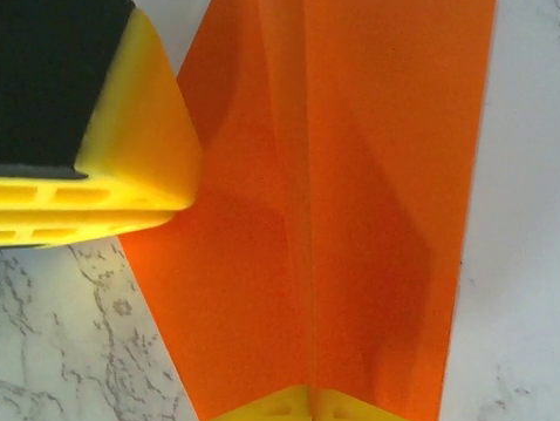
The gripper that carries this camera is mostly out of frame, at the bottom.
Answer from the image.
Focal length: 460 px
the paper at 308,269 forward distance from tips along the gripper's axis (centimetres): 3
